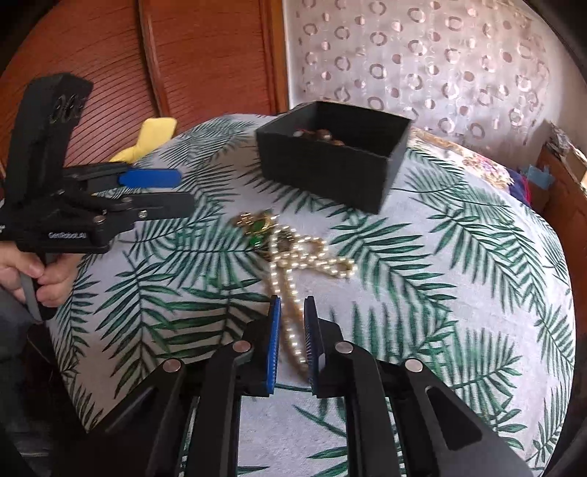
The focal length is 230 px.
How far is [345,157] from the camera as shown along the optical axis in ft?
0.522

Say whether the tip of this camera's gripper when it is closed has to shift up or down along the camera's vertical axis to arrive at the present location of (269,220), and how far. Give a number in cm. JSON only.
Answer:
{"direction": "up", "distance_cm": 5.8}

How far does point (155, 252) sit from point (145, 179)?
0.215 feet

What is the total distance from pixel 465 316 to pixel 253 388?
0.144 meters

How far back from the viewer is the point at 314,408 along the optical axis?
9.7 cm

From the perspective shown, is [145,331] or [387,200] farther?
[387,200]

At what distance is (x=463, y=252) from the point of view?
15.1 centimetres

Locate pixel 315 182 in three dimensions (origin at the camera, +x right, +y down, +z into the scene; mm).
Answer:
(20, -58, 197)

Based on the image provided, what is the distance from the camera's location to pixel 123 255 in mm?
177

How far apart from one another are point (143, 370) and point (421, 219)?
9.83 inches

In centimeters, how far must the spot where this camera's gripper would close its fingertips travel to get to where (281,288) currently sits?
2.1

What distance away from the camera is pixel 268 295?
14.4cm

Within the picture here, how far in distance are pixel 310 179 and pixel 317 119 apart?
4.86 inches

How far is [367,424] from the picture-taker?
0.042 meters

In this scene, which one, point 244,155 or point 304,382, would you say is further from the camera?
point 244,155

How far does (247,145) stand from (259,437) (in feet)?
1.061

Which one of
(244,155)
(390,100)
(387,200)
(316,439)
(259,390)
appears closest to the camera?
(259,390)

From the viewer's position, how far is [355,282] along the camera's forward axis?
145mm

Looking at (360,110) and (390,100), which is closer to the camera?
(360,110)

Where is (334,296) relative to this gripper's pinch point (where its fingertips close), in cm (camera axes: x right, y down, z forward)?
(2.6, -0.5, 1.1)

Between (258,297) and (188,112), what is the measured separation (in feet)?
3.217

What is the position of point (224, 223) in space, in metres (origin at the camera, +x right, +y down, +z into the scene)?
(-0.060, -0.021, 0.191)

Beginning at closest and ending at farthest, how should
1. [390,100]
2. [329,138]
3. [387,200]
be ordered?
[329,138], [387,200], [390,100]

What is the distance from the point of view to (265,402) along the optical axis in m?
0.101

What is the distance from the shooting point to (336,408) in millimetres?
96

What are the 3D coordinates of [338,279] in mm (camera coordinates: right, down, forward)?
(31, 21, 148)

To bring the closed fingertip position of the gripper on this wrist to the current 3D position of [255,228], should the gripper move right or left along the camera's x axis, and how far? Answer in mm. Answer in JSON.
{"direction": "left", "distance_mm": 31}
